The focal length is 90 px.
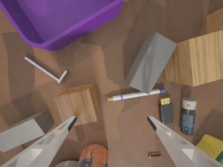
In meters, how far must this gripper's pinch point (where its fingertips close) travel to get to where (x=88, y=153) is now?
0.10

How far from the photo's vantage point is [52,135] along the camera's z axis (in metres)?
0.08

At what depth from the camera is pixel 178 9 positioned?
12.6 cm

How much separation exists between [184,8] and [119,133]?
0.23 meters

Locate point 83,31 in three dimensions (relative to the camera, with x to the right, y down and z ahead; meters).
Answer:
(-0.038, -0.070, 0.115)

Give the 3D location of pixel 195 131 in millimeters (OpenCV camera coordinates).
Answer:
(166, 95, 170)

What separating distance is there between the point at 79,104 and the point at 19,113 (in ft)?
0.43

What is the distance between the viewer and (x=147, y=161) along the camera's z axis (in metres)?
0.18

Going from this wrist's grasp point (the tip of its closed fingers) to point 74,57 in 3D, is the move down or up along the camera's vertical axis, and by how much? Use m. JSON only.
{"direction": "up", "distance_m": 0.082}

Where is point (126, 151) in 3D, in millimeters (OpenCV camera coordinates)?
(31, 138, 173)

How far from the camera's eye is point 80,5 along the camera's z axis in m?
0.12

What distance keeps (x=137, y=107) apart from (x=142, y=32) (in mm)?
122

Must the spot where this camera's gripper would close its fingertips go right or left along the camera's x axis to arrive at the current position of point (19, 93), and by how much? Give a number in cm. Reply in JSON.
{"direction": "left", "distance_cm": 15.1}

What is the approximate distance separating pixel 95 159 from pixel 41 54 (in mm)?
183

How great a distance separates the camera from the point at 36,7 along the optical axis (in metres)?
0.12

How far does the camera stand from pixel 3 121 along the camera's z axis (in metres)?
0.15

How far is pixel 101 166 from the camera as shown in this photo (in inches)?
5.14

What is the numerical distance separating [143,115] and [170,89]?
2.60 inches

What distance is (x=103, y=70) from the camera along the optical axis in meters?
0.14

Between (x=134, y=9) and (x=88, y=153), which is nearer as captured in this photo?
(x=134, y=9)

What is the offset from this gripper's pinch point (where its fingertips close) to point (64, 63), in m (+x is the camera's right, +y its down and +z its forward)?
(-0.075, -0.073, 0.030)

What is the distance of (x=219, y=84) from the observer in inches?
5.98

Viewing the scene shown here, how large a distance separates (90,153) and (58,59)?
0.534 ft
